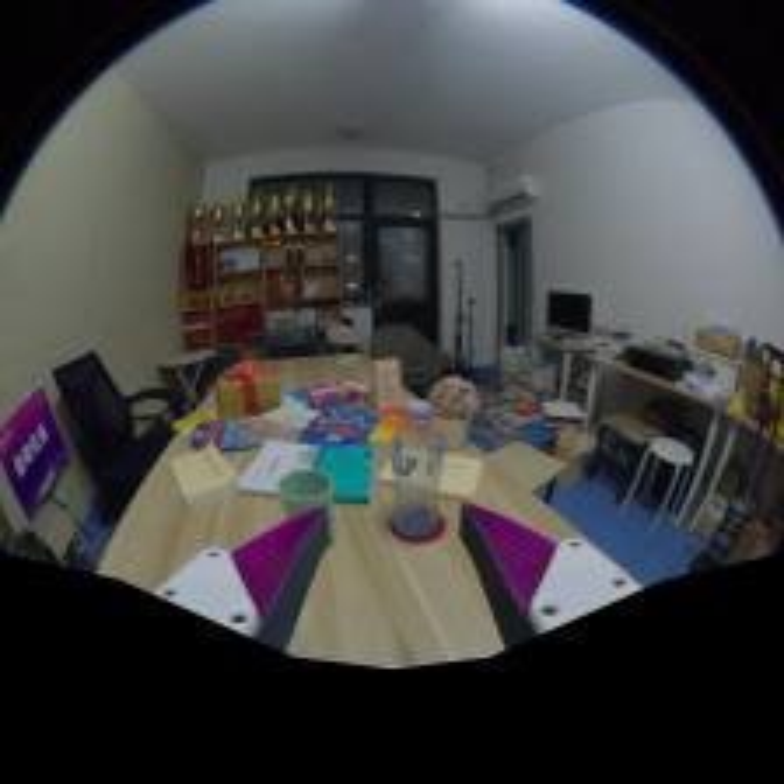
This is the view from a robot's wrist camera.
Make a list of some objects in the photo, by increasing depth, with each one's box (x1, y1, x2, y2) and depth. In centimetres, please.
green cup: [276, 469, 336, 542]; 43.6 cm
cream notebook: [172, 444, 238, 504]; 54.5 cm
cream notebook: [378, 455, 483, 500]; 59.2 cm
teal book: [312, 444, 374, 504]; 61.3 cm
white book: [238, 441, 318, 494]; 63.2 cm
gold gift box: [217, 371, 280, 420]; 88.3 cm
gold trophy: [189, 203, 206, 245]; 248.0 cm
black office chair: [266, 326, 322, 357]; 249.1 cm

